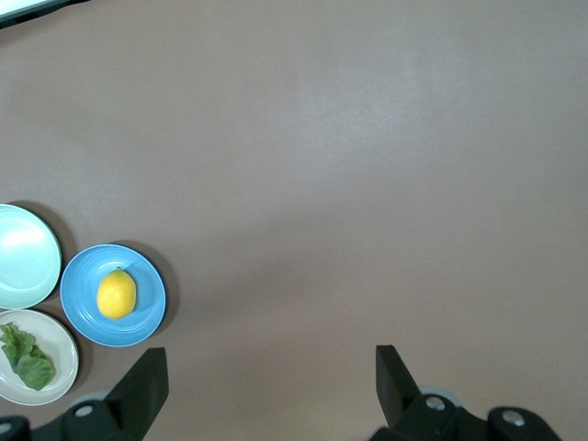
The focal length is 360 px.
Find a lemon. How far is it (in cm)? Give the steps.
Position in the image: (117, 289)
Opposite edges: (100, 311), (133, 279)
Size in pixels = √((133 − 100)² + (311 − 279)²) = 46 px
True size ≈ 7.8 cm
Depth = focal length × true size ÷ size in pixels = 360 × 7.8 ÷ 46 = 61.0 cm
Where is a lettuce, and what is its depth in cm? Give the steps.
Position in the image: (29, 362)
Opposite edges: (4, 325), (45, 384)
Size in pixels = √((45 − 4)² + (384 − 325)²) = 72 px
True size ≈ 14.3 cm
Depth = focal length × true size ÷ size in pixels = 360 × 14.3 ÷ 72 = 71.5 cm
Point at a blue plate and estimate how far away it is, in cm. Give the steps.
Position in the image: (86, 270)
Opposite edges: (61, 295), (165, 295)
Size in pixels = 165 − 61 = 104 px
True size ≈ 19.9 cm
Depth = focal length × true size ÷ size in pixels = 360 × 19.9 ÷ 104 = 68.9 cm
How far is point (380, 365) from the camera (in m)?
0.139
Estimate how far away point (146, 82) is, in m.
0.609
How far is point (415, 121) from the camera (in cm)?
59.3
